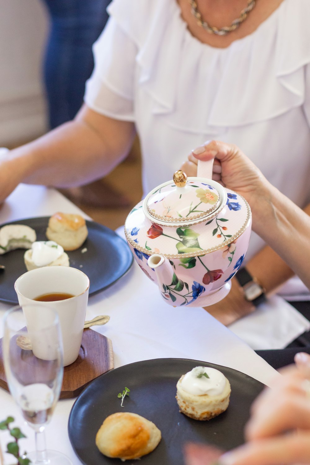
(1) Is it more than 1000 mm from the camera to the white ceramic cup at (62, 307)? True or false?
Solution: False.
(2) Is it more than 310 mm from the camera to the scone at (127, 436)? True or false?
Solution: True.
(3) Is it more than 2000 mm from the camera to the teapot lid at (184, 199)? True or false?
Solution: False.
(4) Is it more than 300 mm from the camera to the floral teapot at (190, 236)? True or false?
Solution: True.
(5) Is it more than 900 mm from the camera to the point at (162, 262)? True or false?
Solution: False.
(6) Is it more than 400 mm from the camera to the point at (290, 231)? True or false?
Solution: True.
